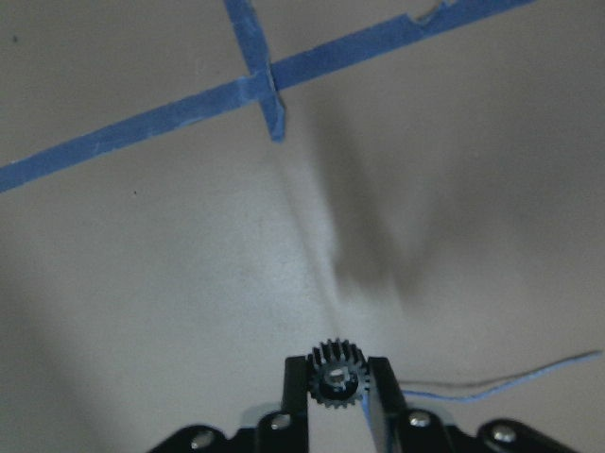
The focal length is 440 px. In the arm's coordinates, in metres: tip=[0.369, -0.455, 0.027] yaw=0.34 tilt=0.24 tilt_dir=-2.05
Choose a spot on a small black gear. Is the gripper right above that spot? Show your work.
Small black gear: at (338, 377)
Spot straight below the gripper: (345, 334)
Gap right in the picture ≈ 0.002 m
Gap up in the picture ≈ 0.015 m (measured in the arm's xy plane; from this camera angle, the point appears below the landing spot)
Picture right, in the arm's axes = (cos(yaw), sin(yaw)) = (cos(0.34), sin(0.34)) = (0.943, 0.333)
Picture up, in the arm's axes = (-sin(yaw), cos(yaw)) = (-0.333, 0.943)
Move = gap right × picture right + gap up × picture up = 0.002 × (0.943, 0.333) + 0.015 × (-0.333, 0.943) = (-0.003, 0.015) m
Target = tip + move = (0.369, -0.455) + (-0.003, 0.015) = (0.366, -0.440) m
Distance to move = √((-0.003)² + 0.015²) = 0.015 m
Lined up (within 0.02 m)? 0.015 < 0.02, so yes
